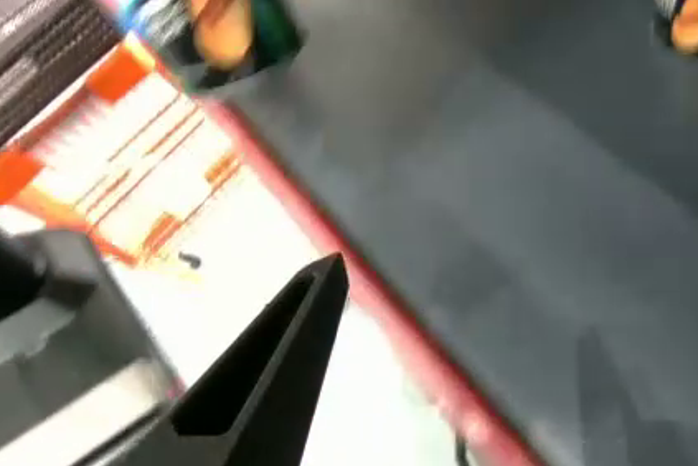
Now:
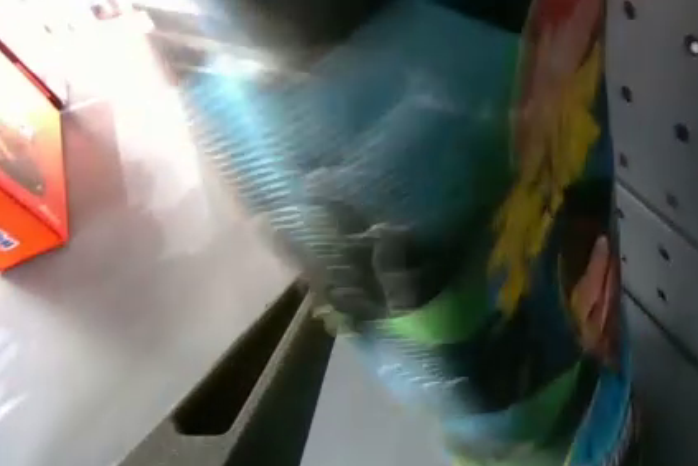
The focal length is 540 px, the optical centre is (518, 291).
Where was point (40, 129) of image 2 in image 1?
out of view
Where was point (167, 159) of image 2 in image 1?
out of view
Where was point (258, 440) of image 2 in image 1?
on the gripper
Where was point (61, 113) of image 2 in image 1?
out of view
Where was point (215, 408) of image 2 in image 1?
on the gripper
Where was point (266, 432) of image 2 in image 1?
on the gripper
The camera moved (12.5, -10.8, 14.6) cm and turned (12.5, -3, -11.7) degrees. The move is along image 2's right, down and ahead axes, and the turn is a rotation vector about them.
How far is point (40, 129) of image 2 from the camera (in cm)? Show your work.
Same point in image 1: out of view, so can't triangulate
Estimated depth ≈ 35.2 cm
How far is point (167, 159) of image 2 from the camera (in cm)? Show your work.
Same point in image 1: out of view, so can't triangulate
Estimated depth ≈ 36.1 cm
